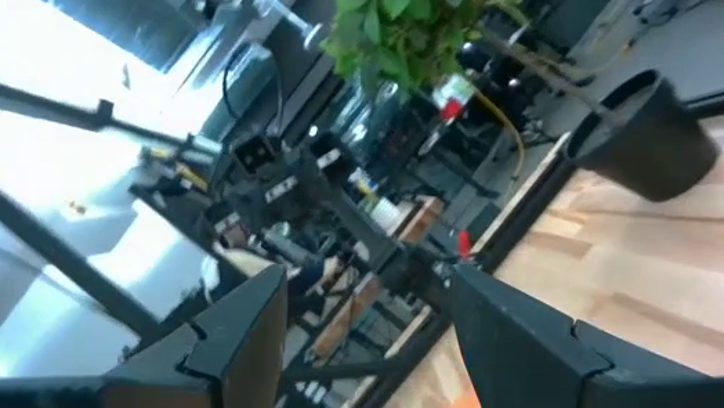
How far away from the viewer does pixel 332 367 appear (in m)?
0.774

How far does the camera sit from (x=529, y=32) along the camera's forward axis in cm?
379.2

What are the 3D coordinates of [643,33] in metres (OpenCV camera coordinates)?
(2.077, -1.257, 3.473)

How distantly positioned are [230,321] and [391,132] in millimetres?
3781

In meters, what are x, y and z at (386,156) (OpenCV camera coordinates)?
(0.193, -0.389, 3.788)

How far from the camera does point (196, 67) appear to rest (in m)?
3.513

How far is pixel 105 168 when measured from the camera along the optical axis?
128.67 inches

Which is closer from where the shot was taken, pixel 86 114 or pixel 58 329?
pixel 86 114

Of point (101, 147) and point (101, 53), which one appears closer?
point (101, 53)

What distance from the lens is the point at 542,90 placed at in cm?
367.6

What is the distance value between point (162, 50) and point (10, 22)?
105.3 centimetres

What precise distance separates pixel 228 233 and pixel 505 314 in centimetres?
50.4

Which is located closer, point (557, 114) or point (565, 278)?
point (565, 278)

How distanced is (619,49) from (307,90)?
2.480 metres

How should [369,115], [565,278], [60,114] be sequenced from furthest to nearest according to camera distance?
[369,115] > [60,114] > [565,278]

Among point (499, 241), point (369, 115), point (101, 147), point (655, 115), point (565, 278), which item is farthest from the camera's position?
point (369, 115)

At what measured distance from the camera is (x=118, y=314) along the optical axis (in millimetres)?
736

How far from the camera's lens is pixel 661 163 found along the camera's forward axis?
46.5 centimetres

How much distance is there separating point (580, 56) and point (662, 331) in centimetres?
403.8

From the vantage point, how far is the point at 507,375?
3.14 inches

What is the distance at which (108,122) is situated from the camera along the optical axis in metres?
2.142

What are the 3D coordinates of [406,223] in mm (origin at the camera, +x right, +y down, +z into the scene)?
(179, 79, 1850)

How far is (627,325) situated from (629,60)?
3552 millimetres
